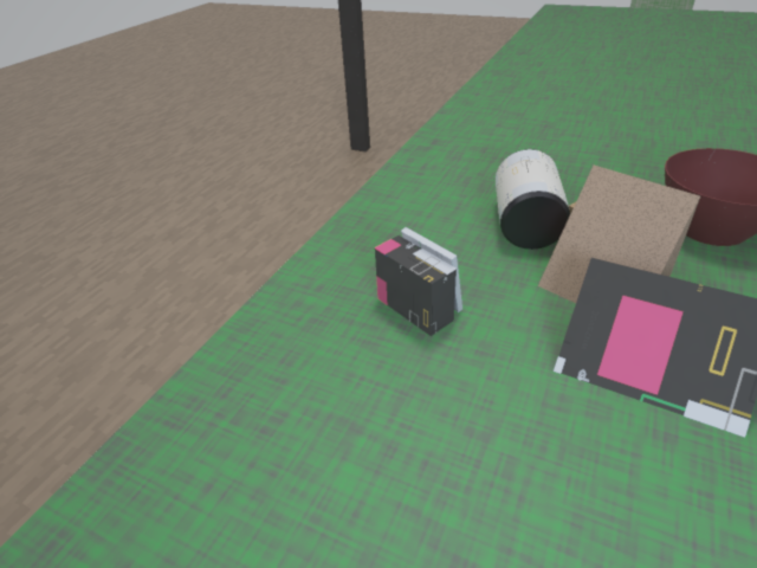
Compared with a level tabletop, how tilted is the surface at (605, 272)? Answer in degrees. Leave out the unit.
41
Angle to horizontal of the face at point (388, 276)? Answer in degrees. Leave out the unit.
90
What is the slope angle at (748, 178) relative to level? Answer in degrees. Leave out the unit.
68
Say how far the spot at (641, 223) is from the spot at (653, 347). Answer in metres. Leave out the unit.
0.125
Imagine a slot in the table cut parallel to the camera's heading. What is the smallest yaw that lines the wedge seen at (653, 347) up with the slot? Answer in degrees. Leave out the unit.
58
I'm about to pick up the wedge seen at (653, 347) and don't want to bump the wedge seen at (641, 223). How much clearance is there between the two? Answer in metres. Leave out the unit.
0.004
